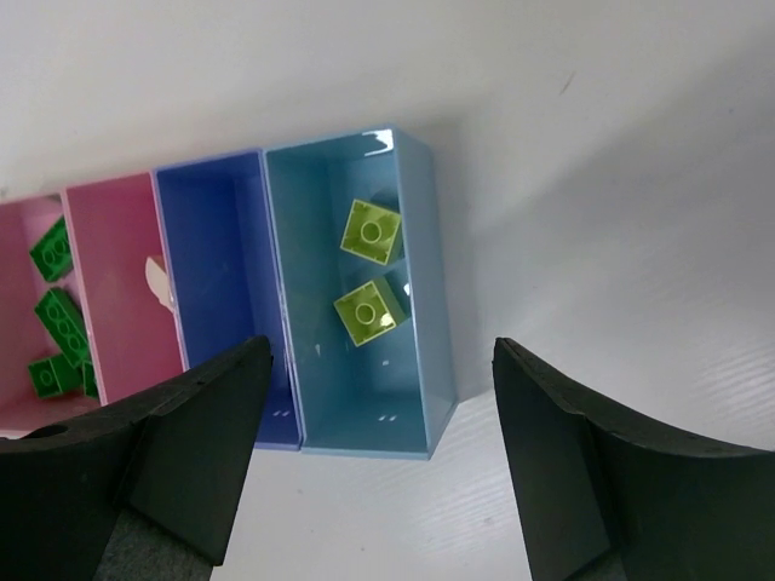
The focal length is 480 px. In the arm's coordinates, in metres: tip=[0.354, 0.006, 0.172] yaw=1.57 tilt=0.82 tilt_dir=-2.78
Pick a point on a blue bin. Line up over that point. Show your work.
Blue bin: pixel (380, 398)
Going straight down, the gripper lands at: (479, 290)
Gap right in the picture ≈ -0.064 m
Gap up in the picture ≈ -0.075 m
Picture right, in the arm's axes = (cos(yaw), sin(yaw)) = (cos(1.57), sin(1.57)) = (0.001, 1.000)
Picture up, in the arm's axes = (-sin(yaw), cos(yaw)) = (-1.000, 0.001)
Move = gap right × picture right + gap up × picture up = -0.064 × (0.001, 1.000) + (-0.075) × (-1.000, 0.001) = (0.075, -0.064) m
Target = tip + move = (0.354, 0.006) + (0.075, -0.064) = (0.429, -0.058) m
Length of the move = √(0.075² + (-0.064)²) = 0.099 m
Already lined up (within 0.02 m)? 0.099 ≥ 0.02, so no
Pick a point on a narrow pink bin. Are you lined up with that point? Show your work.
Narrow pink bin: pixel (26, 220)
Going straight down, the gripper lands at: (479, 290)
Gap right in the picture ≈ -0.386 m
Gap up in the picture ≈ 0.045 m
Picture right, in the arm's axes = (cos(yaw), sin(yaw)) = (cos(1.57), sin(1.57)) = (0.001, 1.000)
Picture up, in the arm's axes = (-sin(yaw), cos(yaw)) = (-1.000, 0.001)
Move = gap right × picture right + gap up × picture up = -0.386 × (0.001, 1.000) + 0.045 × (-1.000, 0.001) = (-0.045, -0.386) m
Target = tip + move = (0.354, 0.006) + (-0.045, -0.386) = (0.309, -0.380) m
Length of the move = √((-0.045)² + (-0.386)²) = 0.389 m
Lined up (within 0.02 m)? 0.389 ≥ 0.02, so no
